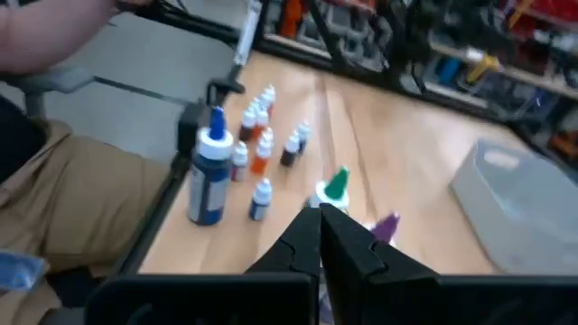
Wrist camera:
Is the cap located at <334, 190> left or right of the gripper, and by how much?
A: left 2 cm
B: right 2 cm
B
Given the gripper's current pointing direction, how far ahead of the fingertips is the cap located at <334, 190>?
A: 16 cm
B: 44 cm
C: 10 cm
D: 27 cm
C
